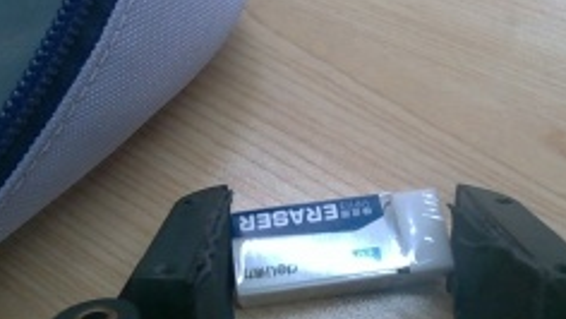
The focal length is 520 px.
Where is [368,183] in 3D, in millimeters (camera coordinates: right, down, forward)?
(20, 6, 120)

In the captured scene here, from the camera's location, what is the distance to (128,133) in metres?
0.10

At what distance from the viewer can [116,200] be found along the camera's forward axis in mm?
120

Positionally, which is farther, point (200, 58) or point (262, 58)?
point (262, 58)

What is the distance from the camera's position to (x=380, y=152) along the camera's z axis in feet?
0.41

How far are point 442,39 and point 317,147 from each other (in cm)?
4.6

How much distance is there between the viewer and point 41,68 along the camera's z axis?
7.7 centimetres

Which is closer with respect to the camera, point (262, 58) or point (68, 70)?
point (68, 70)

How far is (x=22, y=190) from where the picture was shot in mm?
84

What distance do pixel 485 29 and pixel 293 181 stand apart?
6.8 centimetres

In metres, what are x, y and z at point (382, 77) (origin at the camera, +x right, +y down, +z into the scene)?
(0.025, -0.021, 0.134)

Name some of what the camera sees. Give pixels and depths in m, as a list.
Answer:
- eraser (341, 245): 0.089 m
- table (560, 41): 0.137 m

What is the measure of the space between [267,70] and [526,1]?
74 millimetres

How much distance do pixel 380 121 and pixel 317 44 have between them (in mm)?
28

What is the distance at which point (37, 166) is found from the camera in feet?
0.27

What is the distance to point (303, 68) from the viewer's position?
13.6 cm

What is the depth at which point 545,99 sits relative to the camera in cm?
12.9
